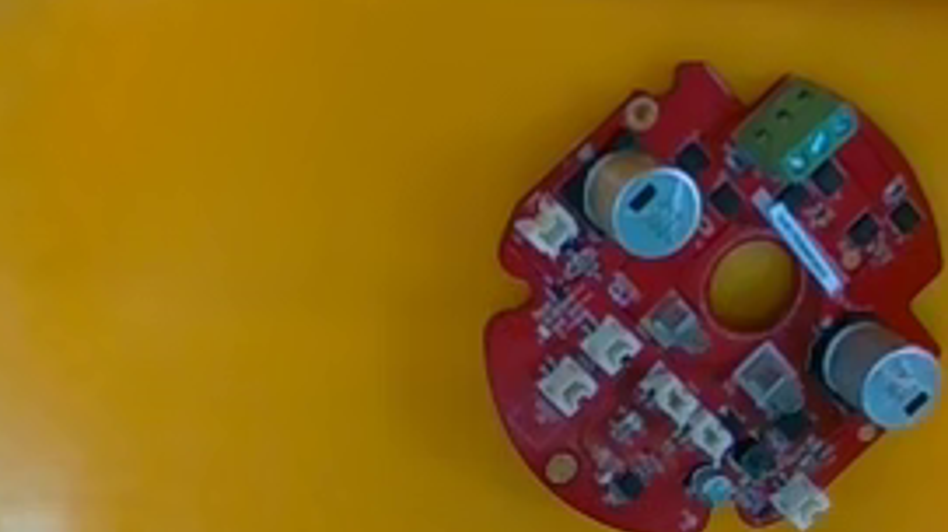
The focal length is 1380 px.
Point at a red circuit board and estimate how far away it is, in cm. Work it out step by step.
Location: (869, 222)
Opposite edges: (540, 477), (884, 133)
Apparent span = sqrt((884 - 540)^2 + (477 - 133)^2) = 486 px
True span: about 9.0 cm
Distance = focal length * true span / apparent span = 1380 * 9.0 / 486 = 25.6 cm
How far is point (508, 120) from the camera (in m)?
0.25
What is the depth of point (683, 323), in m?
0.26
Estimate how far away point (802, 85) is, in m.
0.25
